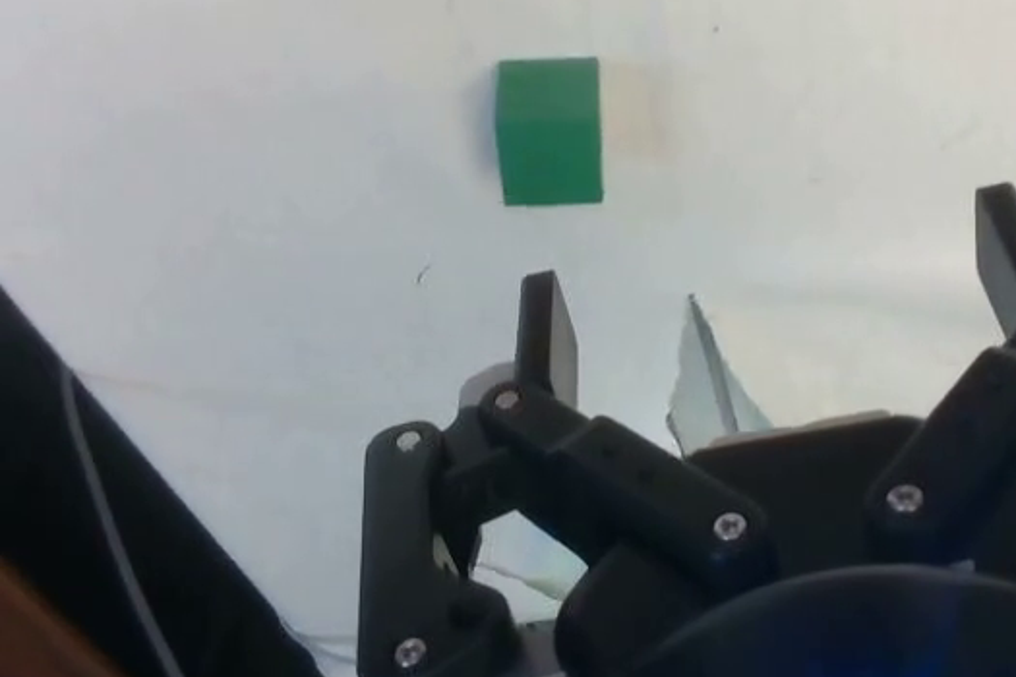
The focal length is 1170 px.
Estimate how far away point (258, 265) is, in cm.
66.0
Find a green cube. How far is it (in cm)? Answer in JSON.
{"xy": [552, 128], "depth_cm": 54.1}
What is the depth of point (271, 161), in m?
0.610
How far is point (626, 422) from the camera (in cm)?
76.3
